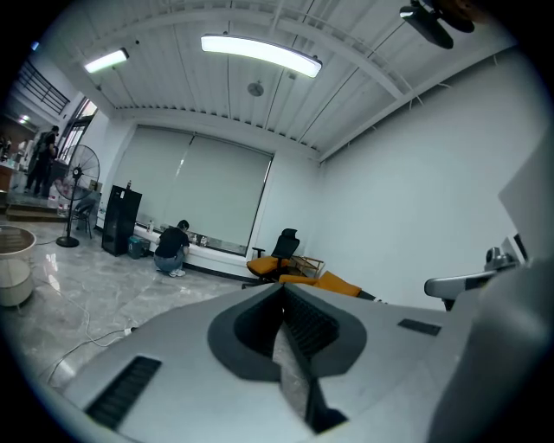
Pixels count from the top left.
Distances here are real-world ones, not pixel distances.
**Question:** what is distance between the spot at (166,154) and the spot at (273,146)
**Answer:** 2254 millimeters

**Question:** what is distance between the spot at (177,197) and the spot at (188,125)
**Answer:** 1478 millimeters

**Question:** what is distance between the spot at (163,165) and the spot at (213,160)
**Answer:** 1094 millimeters

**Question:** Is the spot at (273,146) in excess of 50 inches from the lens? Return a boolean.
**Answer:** True

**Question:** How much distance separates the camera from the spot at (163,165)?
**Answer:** 2024 millimeters

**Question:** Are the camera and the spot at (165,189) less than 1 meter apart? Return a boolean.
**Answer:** False

